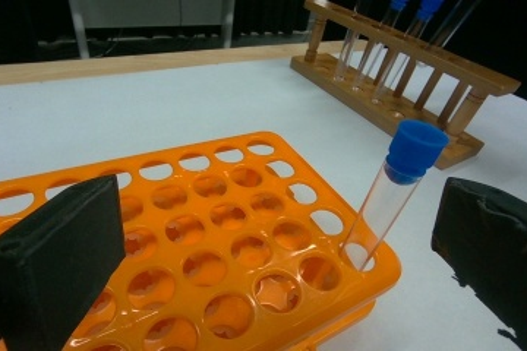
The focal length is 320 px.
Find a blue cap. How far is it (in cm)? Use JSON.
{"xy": [419, 144], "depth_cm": 10.3}
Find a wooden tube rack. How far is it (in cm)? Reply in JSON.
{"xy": [483, 84], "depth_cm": 25.5}
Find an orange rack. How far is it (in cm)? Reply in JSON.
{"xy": [233, 280], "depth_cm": 13.1}
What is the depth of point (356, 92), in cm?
37.4
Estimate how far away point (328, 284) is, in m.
0.142
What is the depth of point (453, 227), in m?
0.080
